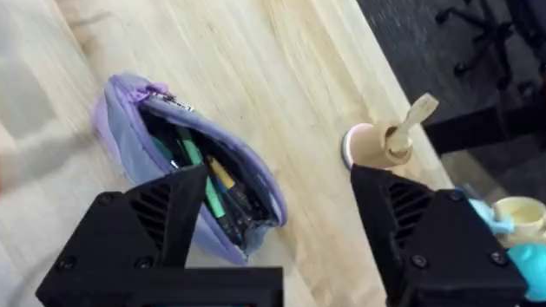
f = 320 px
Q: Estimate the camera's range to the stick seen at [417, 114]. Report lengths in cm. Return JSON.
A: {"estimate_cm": 39.0}
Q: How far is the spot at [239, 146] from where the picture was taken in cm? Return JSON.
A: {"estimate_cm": 26.4}
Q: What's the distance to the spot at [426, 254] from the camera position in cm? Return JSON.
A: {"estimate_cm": 11.0}
